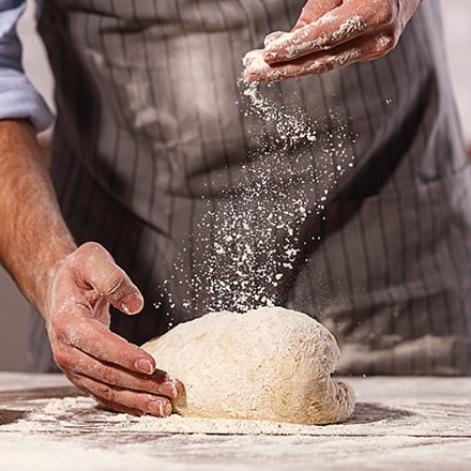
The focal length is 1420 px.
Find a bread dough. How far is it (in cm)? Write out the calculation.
Location: (255, 367)
Opposite edges: (143, 346), (349, 386)
Apparent size = √((349 - 143)² + (386 - 346)²) = 210 px
True size ≈ 22.0 cm
Distance = focal length · true size / apparent size = 1420 · 22.0 / 210 = 148.8 cm
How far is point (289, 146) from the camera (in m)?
1.590
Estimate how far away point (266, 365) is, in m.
1.480
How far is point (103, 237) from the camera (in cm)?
202.1
